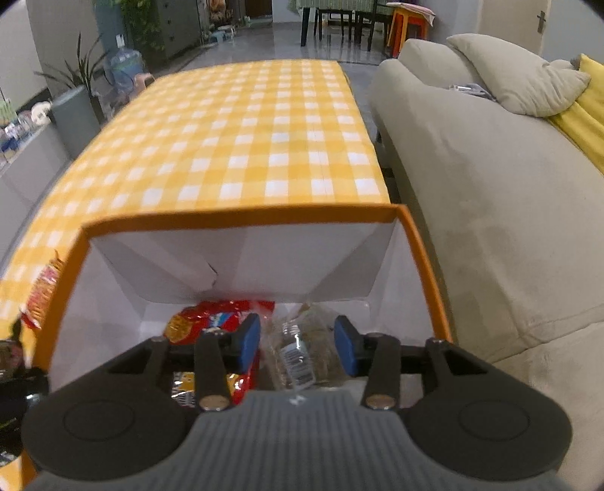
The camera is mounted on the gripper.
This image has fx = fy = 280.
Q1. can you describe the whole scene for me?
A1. a black and grey gripper with blue fingertips is in front of an open box that's white inside with an orange rim, holding a red package and a clear one with a barcode label. the box sits by a yellow and white checkered cloth, with a beige sofa on the right. further back there are plants, a big clear water bottle, and a table with chairs on a shiny floor.

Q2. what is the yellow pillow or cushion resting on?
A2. the beige sofa

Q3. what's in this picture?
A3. a gripper with two blue-tipped fingers is reaching into an open box with packages in it, in a room with a checkered tablecloth and a sofa.

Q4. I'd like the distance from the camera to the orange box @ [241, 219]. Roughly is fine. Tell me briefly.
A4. Relative to the camera, the orange box @ [241, 219] sits at a depth of 6 inches.

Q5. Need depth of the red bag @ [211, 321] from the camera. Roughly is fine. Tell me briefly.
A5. The red bag @ [211, 321] lies at roughly 8 inches from the camera.

